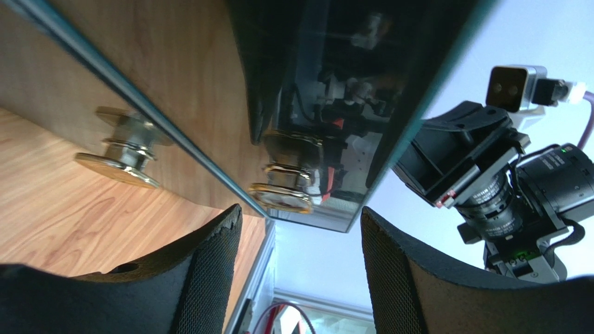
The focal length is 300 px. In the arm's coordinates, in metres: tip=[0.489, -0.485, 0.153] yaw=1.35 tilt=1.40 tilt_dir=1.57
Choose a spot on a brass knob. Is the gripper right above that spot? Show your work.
Brass knob: pixel (282, 188)
Spot straight below the gripper: (74, 176)
Gap right in the image ≈ -0.008 m, after correcting for the viewing angle (in raw pixels, the point is right of the landing spot)
Gap up in the image ≈ 0.019 m, after correcting for the viewing angle (in raw pixels, the point is below the landing spot)
Image right, in the arm's axes = (cos(yaw), sin(yaw)) = (cos(1.35), sin(1.35)) = (0.219, 0.976)
Image up, in the arm's axes = (-sin(yaw), cos(yaw)) = (-0.976, 0.219)
Move = gap right · image right + gap up · image up = -0.008 · (0.219, 0.976) + 0.019 · (-0.976, 0.219) = (-0.020, -0.004) m
Target = tip + move = (0.489, -0.485) + (-0.020, -0.004) = (0.469, -0.489) m
Length of the move = √((-0.020)² + (-0.004)²) = 0.02040 m
Lined up (within 0.02 m)? 0.02040 ≥ 0.02, so no
